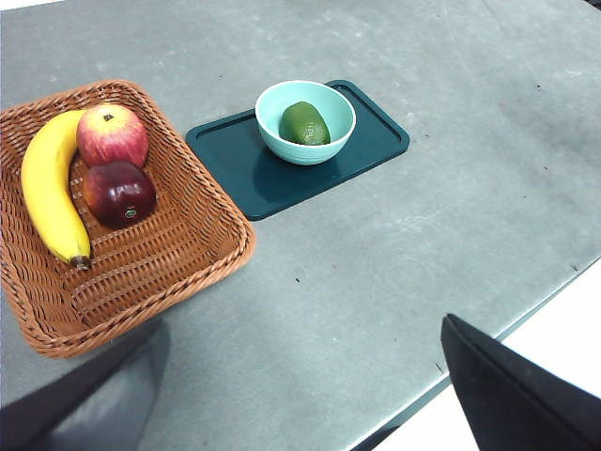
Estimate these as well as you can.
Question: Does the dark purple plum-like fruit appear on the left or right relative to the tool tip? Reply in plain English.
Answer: Aligning the TCP with the dark purple plum-like fruit requires a shift to the left.

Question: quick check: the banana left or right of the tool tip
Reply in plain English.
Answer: The side of the gripper that the banana is on is the left.

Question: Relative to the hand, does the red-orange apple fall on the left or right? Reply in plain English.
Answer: To bring the tool in line with the red-orange apple, nudge it left.

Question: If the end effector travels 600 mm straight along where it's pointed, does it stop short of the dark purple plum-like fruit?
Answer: nope

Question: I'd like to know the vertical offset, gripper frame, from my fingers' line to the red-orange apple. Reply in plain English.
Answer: Viewed through the wrist-mounted camera, the red-orange apple is displaced vertically from the gripper's boresight by 7 mm up.

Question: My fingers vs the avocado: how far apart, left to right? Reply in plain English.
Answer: To be in line with the avocado, the fingertips should slide 3 mm to the left.

